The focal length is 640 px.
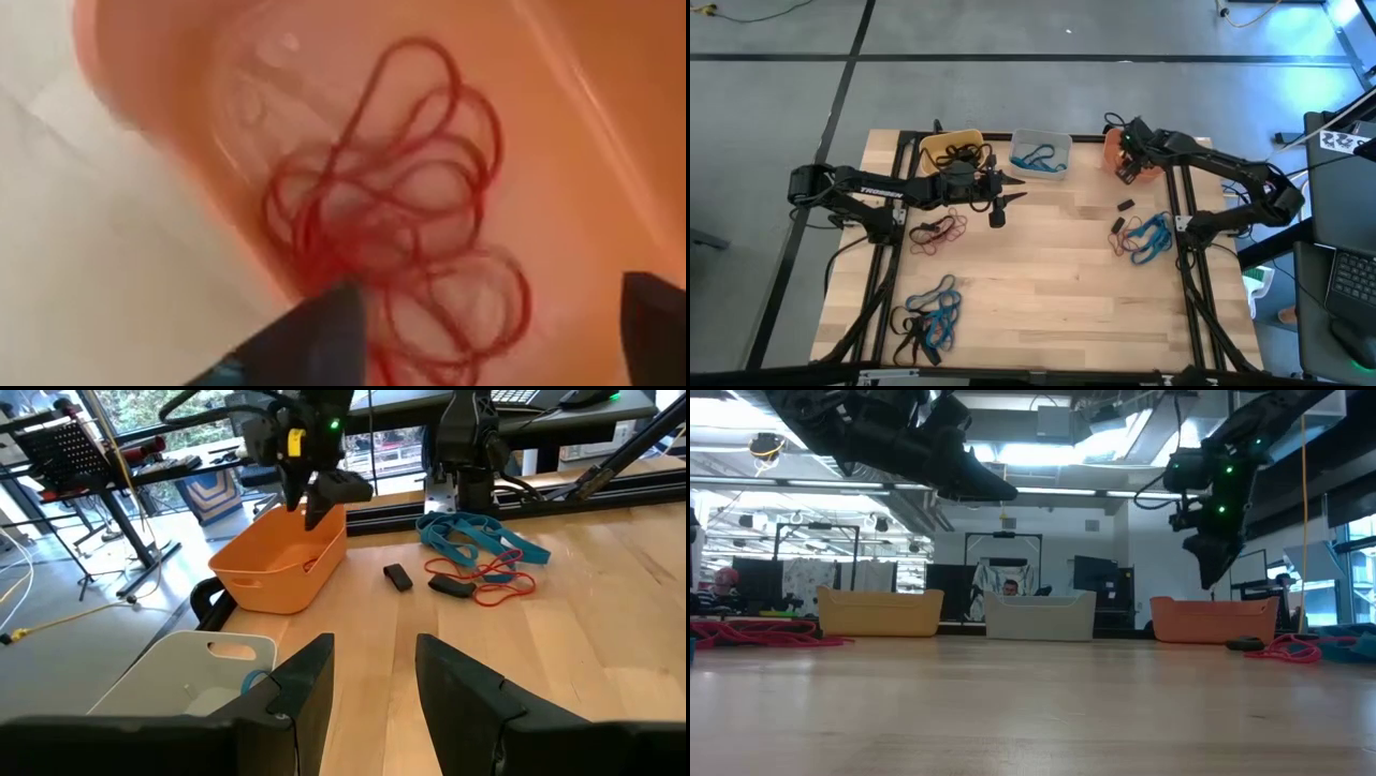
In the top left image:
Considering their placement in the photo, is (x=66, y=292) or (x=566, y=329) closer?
(x=66, y=292)

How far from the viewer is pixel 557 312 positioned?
21.9 centimetres

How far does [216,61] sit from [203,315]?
0.247 ft

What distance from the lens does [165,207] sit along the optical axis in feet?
0.644

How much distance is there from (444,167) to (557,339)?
0.239 ft

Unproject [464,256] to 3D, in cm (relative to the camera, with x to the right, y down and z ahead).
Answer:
(4.1, 2.1, 21.3)

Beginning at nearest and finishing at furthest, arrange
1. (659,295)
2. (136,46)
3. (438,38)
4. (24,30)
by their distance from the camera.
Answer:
(659,295) < (136,46) < (24,30) < (438,38)

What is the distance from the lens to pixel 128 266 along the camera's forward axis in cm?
19.4

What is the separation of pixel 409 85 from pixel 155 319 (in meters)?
0.105

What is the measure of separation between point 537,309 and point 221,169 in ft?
0.379

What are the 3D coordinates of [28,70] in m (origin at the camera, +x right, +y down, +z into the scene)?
(-0.086, -0.034, 0.191)

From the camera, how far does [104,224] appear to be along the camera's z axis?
19.3 cm

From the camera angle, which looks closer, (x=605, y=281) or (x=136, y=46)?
(x=136, y=46)

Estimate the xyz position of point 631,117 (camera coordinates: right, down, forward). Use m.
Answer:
(0.099, -0.026, 0.211)

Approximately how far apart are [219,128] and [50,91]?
0.151 ft

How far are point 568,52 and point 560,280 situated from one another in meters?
0.080

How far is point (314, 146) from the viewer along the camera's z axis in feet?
0.668

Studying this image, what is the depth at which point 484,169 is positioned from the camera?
0.703ft

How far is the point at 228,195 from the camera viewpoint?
0.644 ft

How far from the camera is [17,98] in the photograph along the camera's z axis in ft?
0.623

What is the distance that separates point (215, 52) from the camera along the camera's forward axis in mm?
197

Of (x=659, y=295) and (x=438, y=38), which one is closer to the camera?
(x=659, y=295)

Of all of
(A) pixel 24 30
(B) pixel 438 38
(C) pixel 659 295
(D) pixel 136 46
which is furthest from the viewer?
(B) pixel 438 38
